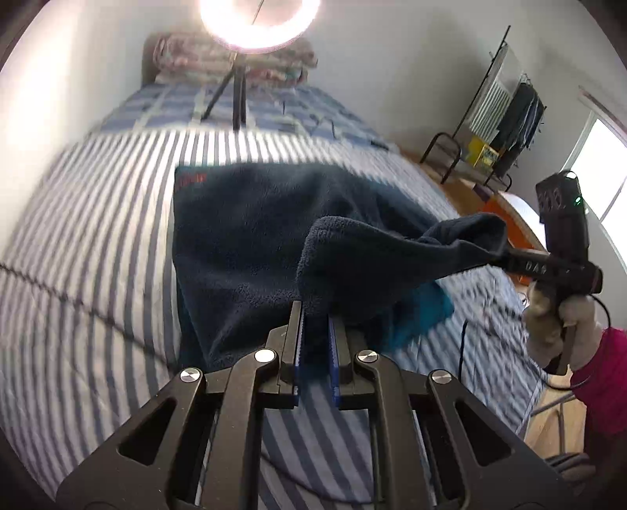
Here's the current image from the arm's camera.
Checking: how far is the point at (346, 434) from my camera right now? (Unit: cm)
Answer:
It's roughly 19.2 centimeters from the lens.
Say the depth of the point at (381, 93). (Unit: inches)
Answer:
The depth is 63.7 inches.
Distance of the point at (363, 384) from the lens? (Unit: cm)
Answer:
6.8 centimeters from the camera.
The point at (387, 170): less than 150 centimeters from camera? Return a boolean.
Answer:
True
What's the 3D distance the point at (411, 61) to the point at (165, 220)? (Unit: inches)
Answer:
Best guess: 82.6 inches.
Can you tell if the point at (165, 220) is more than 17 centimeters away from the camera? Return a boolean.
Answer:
True
